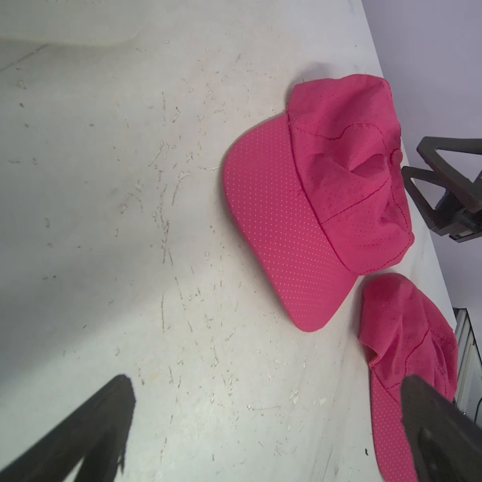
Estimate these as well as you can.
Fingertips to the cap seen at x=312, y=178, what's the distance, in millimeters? 177 mm
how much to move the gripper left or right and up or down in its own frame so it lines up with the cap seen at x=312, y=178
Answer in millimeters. right 37 mm and up 24 mm
